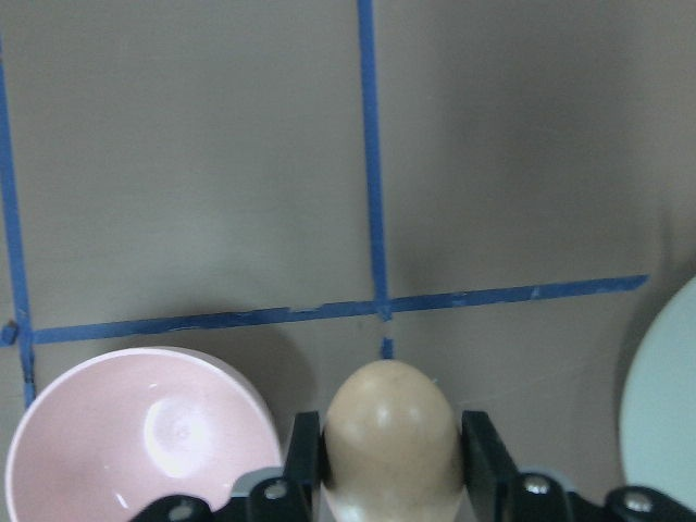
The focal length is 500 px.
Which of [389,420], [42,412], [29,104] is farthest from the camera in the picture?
[29,104]

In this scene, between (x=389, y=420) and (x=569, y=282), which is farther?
(x=569, y=282)

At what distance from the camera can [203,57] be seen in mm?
333

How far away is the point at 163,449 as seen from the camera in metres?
0.332

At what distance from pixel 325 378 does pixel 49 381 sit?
187 millimetres

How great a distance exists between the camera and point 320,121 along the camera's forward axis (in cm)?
34.0

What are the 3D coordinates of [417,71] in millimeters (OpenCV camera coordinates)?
(44, -128, 341)

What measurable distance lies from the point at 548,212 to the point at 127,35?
30.7 cm

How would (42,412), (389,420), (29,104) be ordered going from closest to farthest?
(389,420) < (42,412) < (29,104)

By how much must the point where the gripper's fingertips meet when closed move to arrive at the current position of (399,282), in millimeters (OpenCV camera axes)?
(21, -43, 187)

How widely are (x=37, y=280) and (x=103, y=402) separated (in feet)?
0.316

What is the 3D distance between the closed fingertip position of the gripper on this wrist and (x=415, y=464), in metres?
0.026

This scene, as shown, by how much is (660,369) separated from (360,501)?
0.291 m

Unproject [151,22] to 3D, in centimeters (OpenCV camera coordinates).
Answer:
(-13.2, -15.7, 33.0)

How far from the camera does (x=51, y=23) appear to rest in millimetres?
327

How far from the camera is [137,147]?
13.18 inches

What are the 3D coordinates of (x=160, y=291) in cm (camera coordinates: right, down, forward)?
(-13.0, 2.2, 34.1)

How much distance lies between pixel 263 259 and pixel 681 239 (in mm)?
294

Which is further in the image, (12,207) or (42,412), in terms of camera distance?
(12,207)

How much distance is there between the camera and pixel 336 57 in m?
0.338

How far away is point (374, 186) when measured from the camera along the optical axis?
34.3 cm

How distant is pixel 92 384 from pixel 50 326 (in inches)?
2.44

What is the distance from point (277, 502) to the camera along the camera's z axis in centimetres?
10.8

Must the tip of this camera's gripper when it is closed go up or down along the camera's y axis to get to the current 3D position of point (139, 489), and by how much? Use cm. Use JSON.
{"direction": "down", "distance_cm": 9.3}

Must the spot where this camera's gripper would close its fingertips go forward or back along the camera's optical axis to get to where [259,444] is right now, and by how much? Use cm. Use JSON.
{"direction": "forward", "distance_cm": 15.7}

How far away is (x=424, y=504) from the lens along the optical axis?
13.4 centimetres
